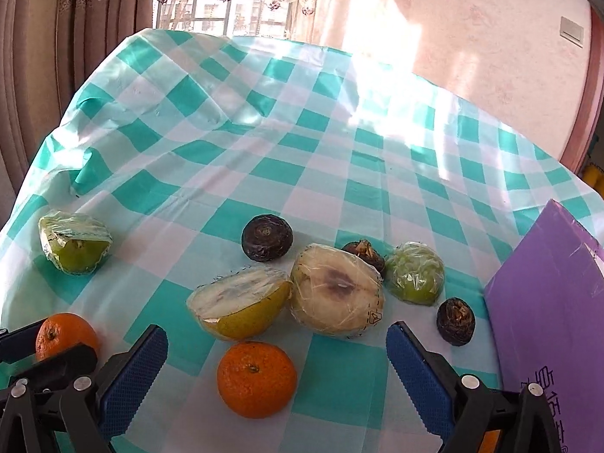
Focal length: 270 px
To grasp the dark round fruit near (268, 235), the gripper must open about 39 mm.
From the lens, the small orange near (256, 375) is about 114 mm away.
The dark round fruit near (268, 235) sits 194 mm from the camera.
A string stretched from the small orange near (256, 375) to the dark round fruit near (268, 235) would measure 106 mm.
